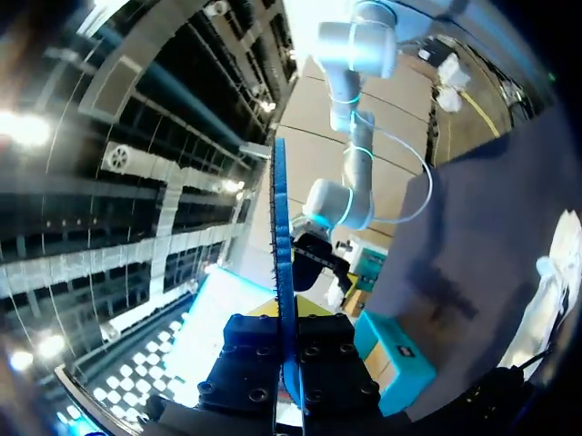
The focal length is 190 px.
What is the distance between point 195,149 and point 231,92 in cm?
205.6

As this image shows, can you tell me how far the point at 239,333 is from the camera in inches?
2.83

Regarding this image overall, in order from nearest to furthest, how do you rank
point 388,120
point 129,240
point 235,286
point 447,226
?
1. point 447,226
2. point 235,286
3. point 388,120
4. point 129,240

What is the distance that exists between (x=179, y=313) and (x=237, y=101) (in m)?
7.666

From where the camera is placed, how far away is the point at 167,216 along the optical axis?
14.324 feet

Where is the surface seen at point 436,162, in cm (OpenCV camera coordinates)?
(175.0, -72.2, 171.9)

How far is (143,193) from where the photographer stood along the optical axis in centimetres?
350.8

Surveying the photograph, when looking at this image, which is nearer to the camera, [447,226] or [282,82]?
[447,226]

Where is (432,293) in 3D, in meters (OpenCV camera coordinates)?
(0.444, 0.221, 0.445)

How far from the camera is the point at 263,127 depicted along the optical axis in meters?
6.755

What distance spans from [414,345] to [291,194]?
1.946 m

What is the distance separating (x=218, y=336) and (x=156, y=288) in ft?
16.044

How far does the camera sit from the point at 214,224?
6546mm

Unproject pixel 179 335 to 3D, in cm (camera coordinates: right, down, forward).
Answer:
(-86.4, 89.2, 114.1)

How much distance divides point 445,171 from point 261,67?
7070 mm

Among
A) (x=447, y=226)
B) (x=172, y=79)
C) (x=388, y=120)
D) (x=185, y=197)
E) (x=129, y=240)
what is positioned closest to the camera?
(x=447, y=226)

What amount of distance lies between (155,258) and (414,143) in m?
6.035

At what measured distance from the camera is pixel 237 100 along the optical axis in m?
5.053

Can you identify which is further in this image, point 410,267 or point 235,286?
point 235,286

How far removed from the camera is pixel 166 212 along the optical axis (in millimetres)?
4295

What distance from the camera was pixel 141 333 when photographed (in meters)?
3.891

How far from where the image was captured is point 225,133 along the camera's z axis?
5.379 m
